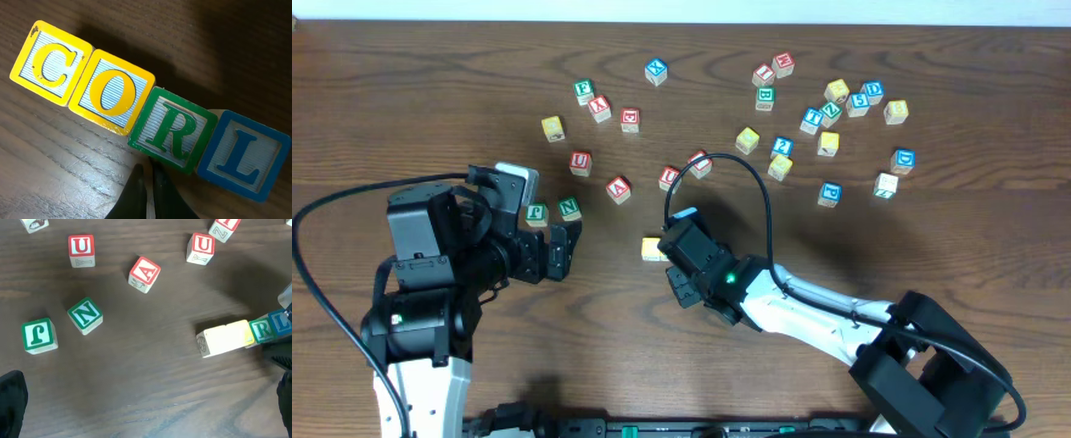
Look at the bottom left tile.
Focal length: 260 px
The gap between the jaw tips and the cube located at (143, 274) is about 8.9 inches.
